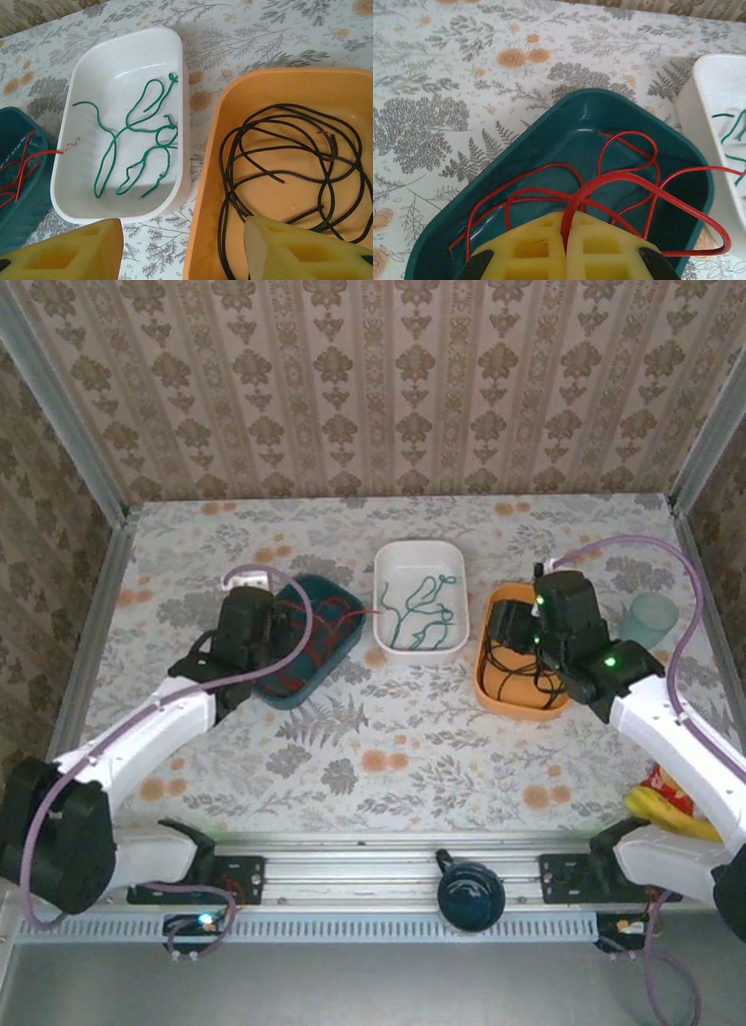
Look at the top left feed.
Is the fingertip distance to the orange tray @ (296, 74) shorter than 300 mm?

yes

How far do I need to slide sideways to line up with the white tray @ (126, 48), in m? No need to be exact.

Roughly 0.08 m left.

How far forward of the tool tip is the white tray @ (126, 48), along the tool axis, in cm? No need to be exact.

Around 31 cm forward.

